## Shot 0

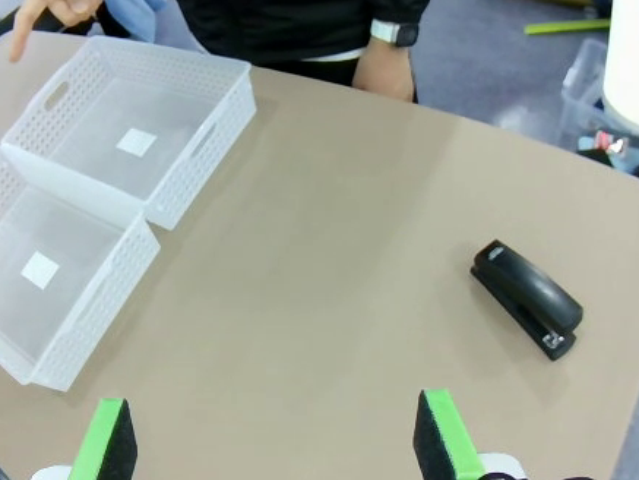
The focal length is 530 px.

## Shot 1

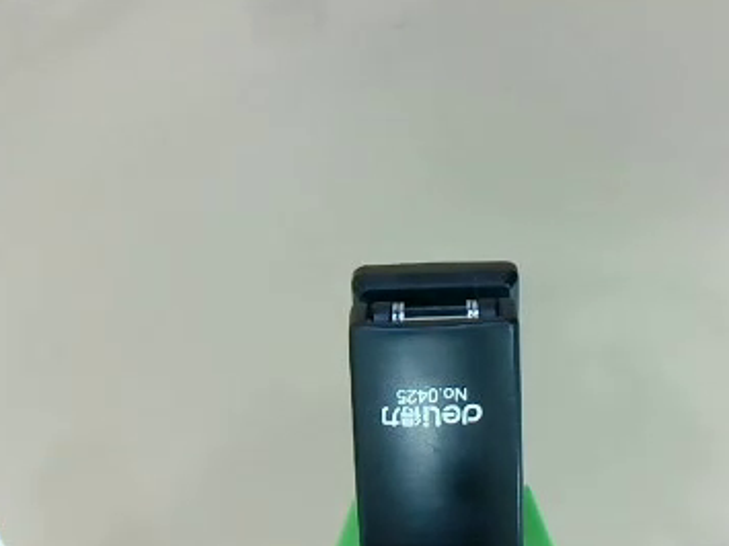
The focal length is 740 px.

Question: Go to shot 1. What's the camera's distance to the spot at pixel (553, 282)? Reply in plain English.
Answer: Estimated at 14.5 inches.

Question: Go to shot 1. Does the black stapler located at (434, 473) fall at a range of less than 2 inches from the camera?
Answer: nope

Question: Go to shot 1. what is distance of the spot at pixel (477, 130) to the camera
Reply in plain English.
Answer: 14.1 inches, roughly.

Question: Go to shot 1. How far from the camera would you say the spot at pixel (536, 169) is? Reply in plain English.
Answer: I'd estimate 14.2 inches.

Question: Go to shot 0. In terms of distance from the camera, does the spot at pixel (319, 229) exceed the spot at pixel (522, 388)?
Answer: yep

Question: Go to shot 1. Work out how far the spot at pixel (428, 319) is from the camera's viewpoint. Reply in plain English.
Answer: That's 4.4 inches.

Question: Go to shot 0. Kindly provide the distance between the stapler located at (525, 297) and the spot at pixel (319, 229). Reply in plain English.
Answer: Somewhere around 8.8 inches.

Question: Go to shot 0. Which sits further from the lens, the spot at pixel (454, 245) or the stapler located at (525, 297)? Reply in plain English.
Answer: The spot at pixel (454, 245) is farther.

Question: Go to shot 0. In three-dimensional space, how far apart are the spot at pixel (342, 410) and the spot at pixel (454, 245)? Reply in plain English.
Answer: Straight line: 7.7 inches.

